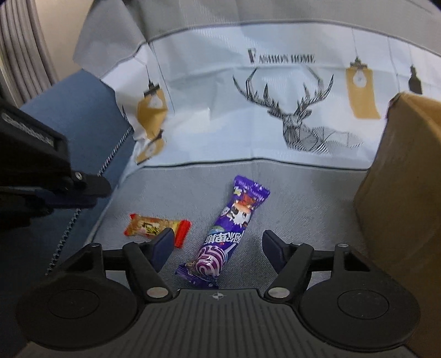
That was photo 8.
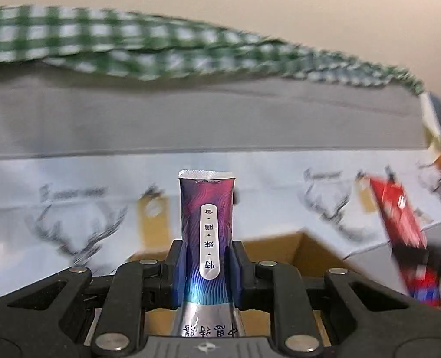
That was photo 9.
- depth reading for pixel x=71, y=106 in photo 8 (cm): 20
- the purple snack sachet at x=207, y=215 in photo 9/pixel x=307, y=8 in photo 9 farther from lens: pixel x=307, y=8 in photo 9
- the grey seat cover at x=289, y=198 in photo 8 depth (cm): 20
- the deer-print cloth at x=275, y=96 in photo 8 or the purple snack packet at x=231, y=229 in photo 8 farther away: deer-print cloth
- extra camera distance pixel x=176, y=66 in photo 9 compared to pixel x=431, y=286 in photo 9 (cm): 39
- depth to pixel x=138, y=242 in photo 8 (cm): 20
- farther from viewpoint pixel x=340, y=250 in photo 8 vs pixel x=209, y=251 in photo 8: pixel x=209, y=251 in photo 8
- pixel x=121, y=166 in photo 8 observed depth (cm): 30
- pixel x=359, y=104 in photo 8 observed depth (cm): 30
